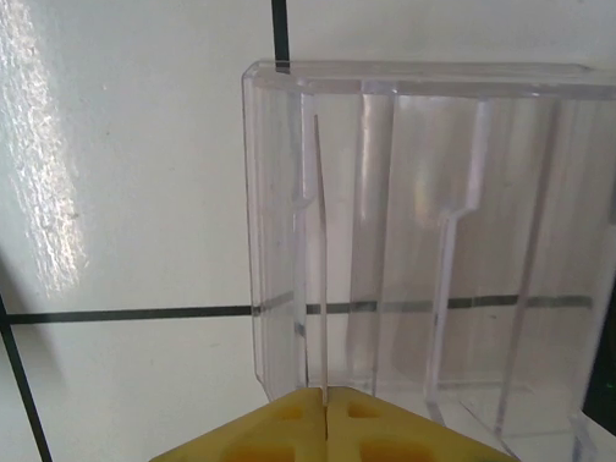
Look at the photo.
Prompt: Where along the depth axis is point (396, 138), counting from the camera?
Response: 5.5in

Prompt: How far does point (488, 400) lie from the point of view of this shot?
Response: 6.5in

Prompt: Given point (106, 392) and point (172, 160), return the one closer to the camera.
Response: Point (172, 160)

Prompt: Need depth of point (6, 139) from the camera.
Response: 5.6in

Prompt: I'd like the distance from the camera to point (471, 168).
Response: 5.6in

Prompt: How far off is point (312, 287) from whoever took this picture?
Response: 6.1in

